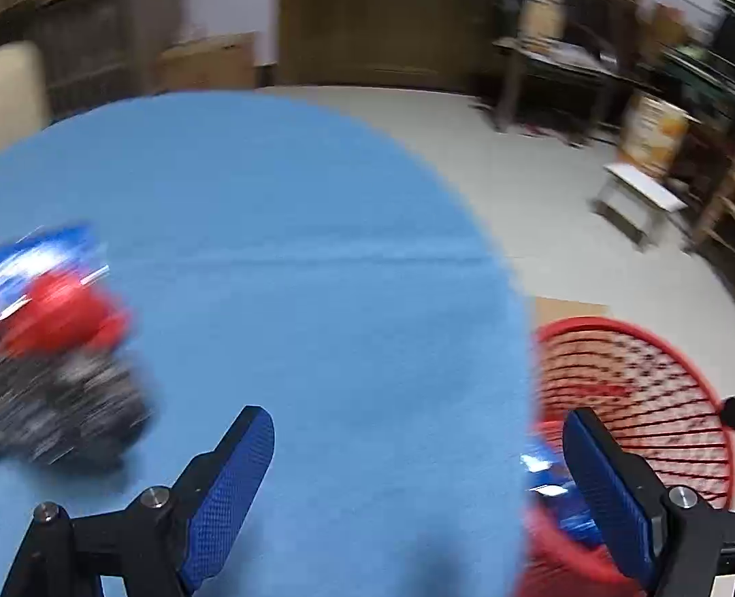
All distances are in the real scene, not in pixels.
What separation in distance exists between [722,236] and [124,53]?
9.408 feet

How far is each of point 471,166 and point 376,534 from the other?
1723 millimetres

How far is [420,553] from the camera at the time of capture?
169 mm

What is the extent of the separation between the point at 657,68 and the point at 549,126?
34.16 inches

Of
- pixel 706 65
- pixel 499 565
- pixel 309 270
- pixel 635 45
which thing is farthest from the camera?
pixel 635 45

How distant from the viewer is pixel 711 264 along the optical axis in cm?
137.2

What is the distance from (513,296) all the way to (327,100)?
7.114ft

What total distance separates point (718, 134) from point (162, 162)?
2.102 metres

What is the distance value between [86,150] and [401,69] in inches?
90.33

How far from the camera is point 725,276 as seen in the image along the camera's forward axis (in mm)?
1322

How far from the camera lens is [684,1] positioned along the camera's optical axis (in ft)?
5.304

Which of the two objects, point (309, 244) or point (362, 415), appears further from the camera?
point (309, 244)

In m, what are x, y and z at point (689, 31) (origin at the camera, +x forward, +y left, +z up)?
(1.594, -1.920, 1.683)

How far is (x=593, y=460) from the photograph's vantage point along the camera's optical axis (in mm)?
86

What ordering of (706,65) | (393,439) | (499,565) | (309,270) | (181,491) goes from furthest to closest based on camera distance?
(706,65) > (309,270) > (393,439) > (499,565) > (181,491)

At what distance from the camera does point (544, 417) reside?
40.3 centimetres

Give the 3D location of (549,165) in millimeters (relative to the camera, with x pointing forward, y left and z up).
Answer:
(1784, -854, 640)

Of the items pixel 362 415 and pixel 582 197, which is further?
pixel 582 197

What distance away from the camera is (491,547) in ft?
0.559

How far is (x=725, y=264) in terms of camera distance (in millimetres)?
1381

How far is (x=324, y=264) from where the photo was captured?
304 mm

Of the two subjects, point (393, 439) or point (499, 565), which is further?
point (393, 439)

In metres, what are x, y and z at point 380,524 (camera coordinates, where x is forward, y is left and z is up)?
(0.179, -0.004, -0.108)
